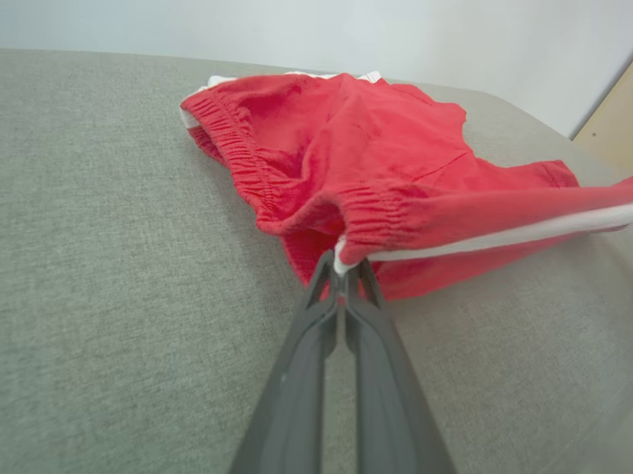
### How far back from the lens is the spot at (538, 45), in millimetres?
802 mm.

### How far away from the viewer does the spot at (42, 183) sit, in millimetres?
Its depth is about 172 mm.

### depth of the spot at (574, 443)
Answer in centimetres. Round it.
Roughly 15 cm.

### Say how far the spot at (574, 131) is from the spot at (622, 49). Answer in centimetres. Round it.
Just about 29 cm.

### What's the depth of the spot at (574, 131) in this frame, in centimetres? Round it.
Roughly 116 cm.

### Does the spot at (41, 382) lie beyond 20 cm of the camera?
Nope

